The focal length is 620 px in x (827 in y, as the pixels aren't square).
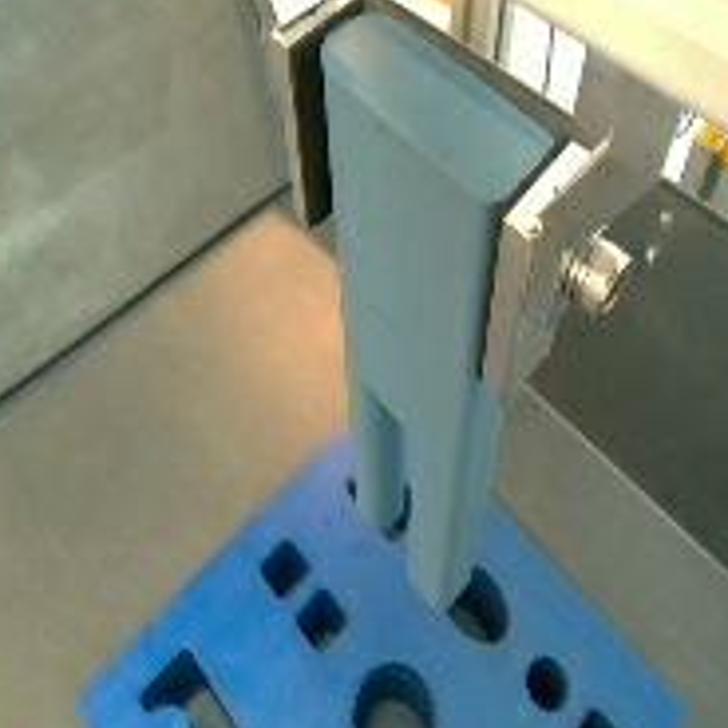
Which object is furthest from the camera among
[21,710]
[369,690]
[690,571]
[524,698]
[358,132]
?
[690,571]

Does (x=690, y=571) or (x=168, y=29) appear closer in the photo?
(x=690, y=571)

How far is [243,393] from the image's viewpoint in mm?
492

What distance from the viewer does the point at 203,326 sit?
1.732ft

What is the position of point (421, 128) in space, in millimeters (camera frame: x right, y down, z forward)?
(11, -33, 116)

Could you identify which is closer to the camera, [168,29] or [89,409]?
[89,409]

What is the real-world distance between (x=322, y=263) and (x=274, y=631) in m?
0.284

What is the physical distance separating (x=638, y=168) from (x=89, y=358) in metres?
0.493

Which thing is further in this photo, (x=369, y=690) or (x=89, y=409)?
(x=89, y=409)

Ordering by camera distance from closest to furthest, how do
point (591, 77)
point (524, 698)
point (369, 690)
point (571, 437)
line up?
point (591, 77) → point (524, 698) → point (369, 690) → point (571, 437)

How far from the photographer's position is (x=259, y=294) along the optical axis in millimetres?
546

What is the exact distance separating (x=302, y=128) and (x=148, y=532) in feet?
1.144

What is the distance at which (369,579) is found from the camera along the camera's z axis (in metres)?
0.361

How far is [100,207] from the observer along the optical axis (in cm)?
53.3

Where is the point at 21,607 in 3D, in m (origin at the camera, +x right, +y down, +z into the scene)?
(-0.227, 0.121, 0.407)

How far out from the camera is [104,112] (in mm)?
540

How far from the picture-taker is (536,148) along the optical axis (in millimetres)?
110

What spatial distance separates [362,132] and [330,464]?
287 mm

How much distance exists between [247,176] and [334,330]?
16.0 centimetres

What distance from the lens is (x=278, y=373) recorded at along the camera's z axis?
50.2 cm

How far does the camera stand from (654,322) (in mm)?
403

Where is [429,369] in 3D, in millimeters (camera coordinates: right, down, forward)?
(16, 1, 148)

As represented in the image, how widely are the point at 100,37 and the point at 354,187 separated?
49.6cm
